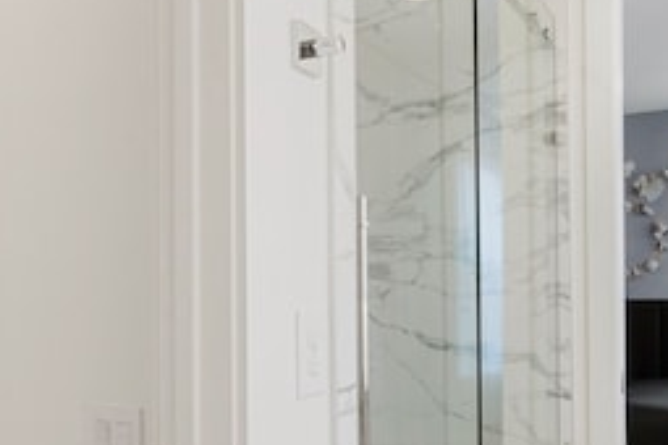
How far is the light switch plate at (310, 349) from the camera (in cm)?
112.5
